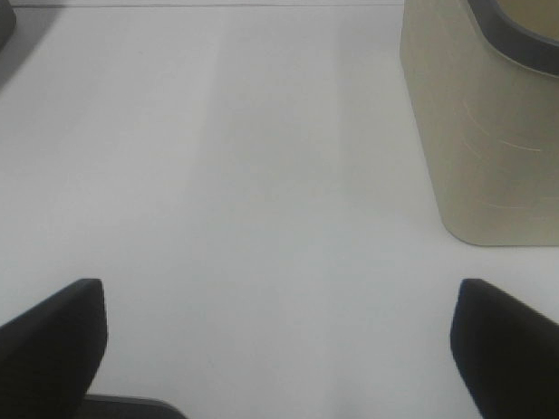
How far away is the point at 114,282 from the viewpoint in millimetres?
401

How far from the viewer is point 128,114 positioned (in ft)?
1.783

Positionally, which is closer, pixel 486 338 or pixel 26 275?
pixel 486 338

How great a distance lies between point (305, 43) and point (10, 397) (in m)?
0.600

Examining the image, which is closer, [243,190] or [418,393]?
[418,393]

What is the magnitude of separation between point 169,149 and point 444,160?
11.28 inches

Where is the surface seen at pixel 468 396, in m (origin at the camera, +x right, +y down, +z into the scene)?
(0.133, 0.132, 0.327)

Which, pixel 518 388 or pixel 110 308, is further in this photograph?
pixel 110 308

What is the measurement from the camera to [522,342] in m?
0.092

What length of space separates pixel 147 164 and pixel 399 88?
30.9 centimetres

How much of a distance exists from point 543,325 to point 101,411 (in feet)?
1.032

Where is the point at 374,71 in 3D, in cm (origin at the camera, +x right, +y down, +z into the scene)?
(12.0, -17.5, 56.8)

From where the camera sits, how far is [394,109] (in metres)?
0.521

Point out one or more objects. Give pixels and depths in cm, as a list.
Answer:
- bare white table (244, 173): 47.2 cm

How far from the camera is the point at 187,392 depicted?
13.38 inches

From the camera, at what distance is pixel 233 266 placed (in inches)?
15.89

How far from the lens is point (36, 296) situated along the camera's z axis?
39.7cm

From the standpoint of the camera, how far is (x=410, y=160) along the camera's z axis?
0.470 meters
